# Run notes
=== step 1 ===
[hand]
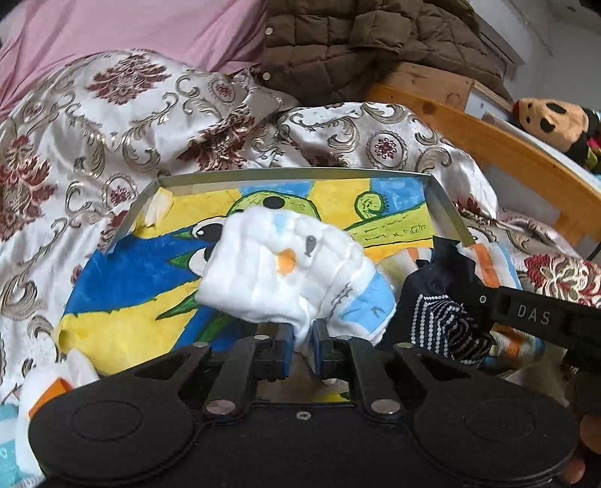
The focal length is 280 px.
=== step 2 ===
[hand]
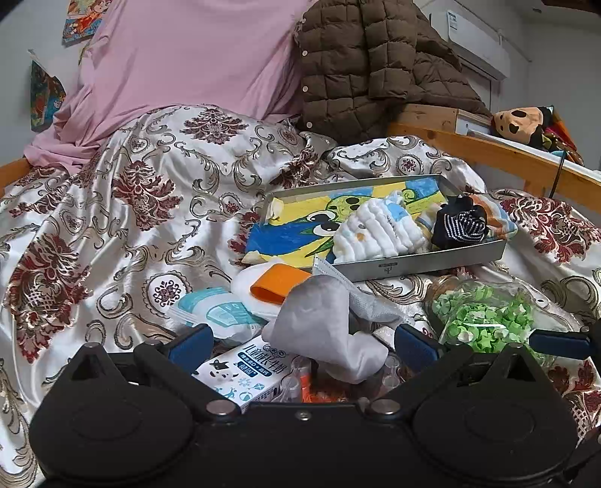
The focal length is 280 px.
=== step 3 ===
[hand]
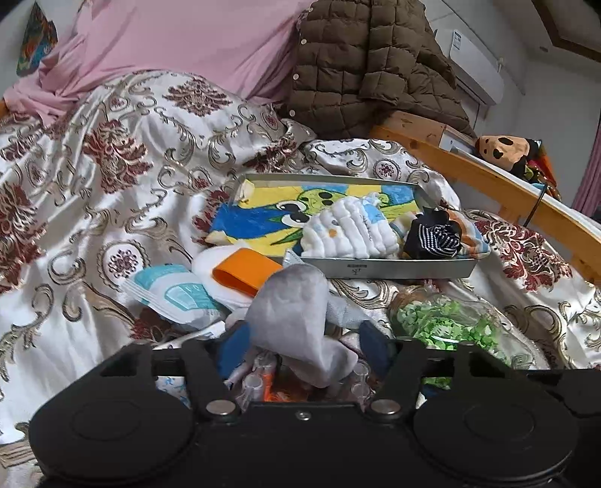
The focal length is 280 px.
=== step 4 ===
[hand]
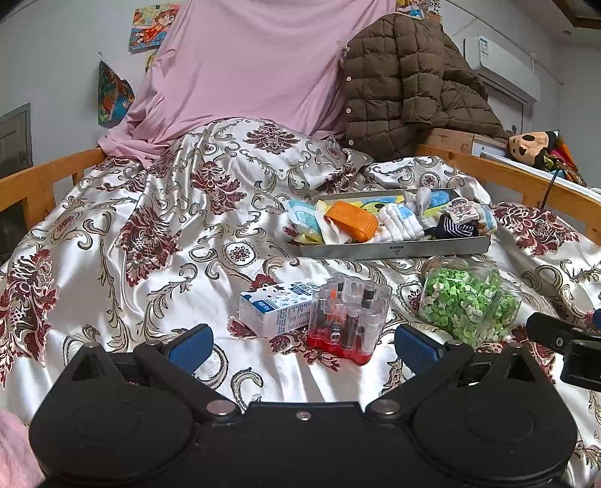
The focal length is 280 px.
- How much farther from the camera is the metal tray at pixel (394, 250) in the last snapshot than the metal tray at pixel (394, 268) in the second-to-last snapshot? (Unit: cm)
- 13.4 cm.
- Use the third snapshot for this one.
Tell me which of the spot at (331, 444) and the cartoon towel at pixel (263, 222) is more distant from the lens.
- The cartoon towel at pixel (263, 222).
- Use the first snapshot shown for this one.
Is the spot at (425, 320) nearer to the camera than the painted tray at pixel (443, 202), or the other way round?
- The spot at (425, 320).
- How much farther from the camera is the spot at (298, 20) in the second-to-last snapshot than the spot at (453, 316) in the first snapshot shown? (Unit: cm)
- 70.8 cm.
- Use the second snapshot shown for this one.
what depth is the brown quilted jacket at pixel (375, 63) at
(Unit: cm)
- 69.5 cm.
